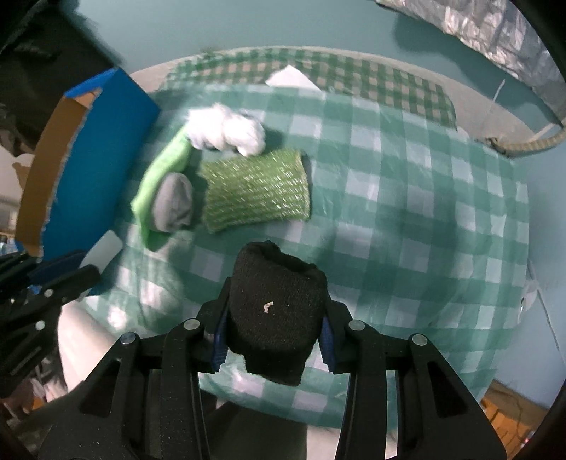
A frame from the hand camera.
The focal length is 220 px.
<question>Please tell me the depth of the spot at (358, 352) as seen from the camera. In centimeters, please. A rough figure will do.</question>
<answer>Roughly 6 centimeters.</answer>
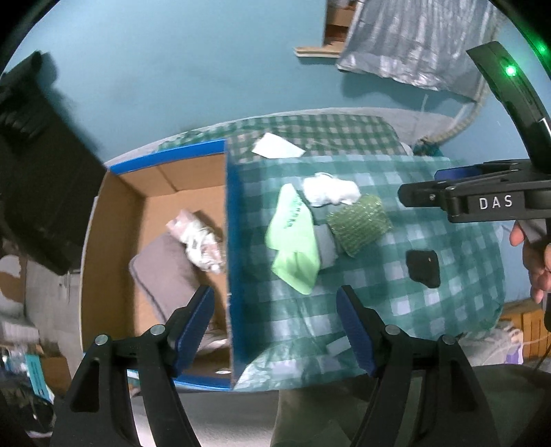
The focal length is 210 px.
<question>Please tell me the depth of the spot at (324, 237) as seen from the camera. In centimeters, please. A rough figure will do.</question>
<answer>Roughly 29 centimeters.</answer>
